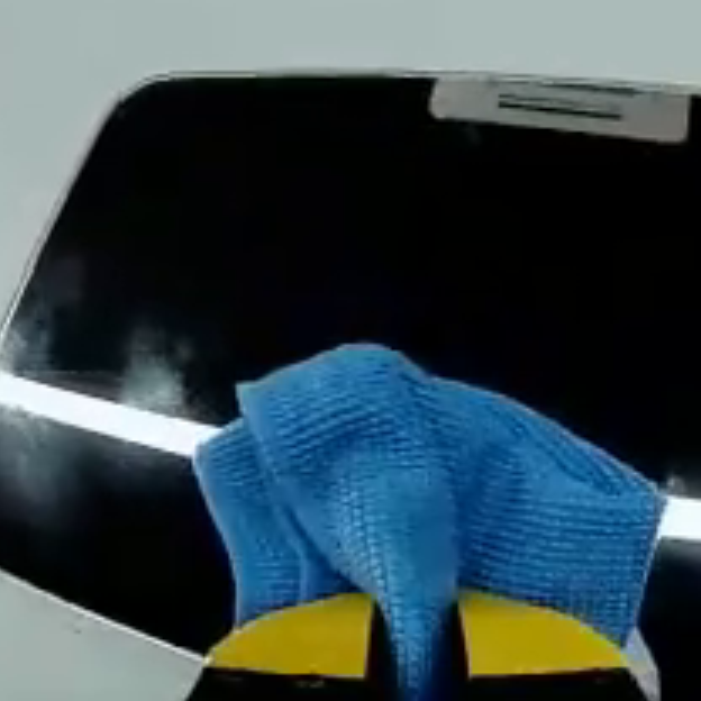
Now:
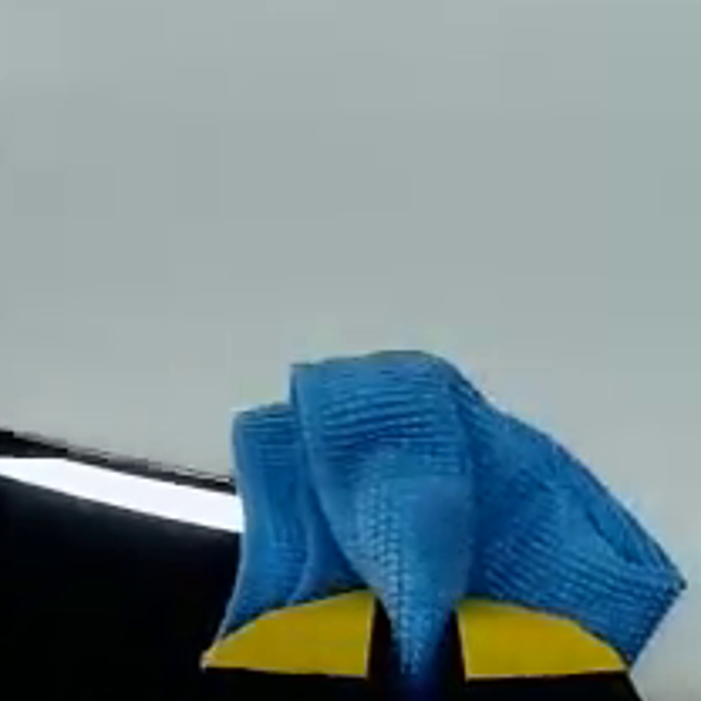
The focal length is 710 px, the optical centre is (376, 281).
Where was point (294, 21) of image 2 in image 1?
out of view
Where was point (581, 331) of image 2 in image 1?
out of view
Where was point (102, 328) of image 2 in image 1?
[413, 13]
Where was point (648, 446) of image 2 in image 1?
out of view
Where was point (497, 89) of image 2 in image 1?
out of view
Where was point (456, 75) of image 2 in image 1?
out of view
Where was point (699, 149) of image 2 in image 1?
out of view
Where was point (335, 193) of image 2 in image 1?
out of view
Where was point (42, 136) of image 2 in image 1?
out of view
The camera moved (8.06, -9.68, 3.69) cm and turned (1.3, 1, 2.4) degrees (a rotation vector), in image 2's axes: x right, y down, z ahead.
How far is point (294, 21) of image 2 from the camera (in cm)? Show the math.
In image 1: out of view, so can't triangulate
Estimated depth ≈ 23.4 cm
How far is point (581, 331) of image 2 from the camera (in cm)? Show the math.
In image 1: out of view, so can't triangulate
Estimated depth ≈ 15.8 cm
